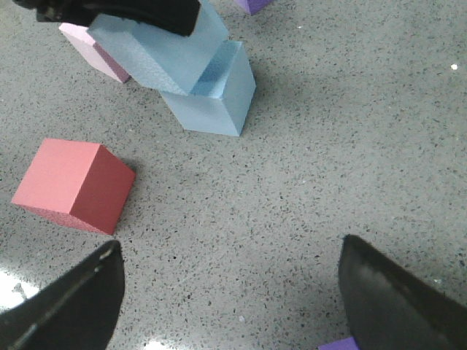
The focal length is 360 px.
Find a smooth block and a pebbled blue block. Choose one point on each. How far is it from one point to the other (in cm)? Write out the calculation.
Smooth block: pixel (75, 185), depth: about 28.2 cm
Pebbled blue block: pixel (216, 107), depth: about 29.8 cm
Difference across the image: about 12.6 cm
Depth difference = 29.8 - 28.2 = 1.6 cm
Straight-line distance = sqrt(difference across the image^2 + depth difference^2) = sqrt(12.6^2 + 1.6^2) = 12.7 cm
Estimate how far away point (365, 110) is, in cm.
31.4
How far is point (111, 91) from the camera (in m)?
0.407
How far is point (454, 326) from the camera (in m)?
0.068
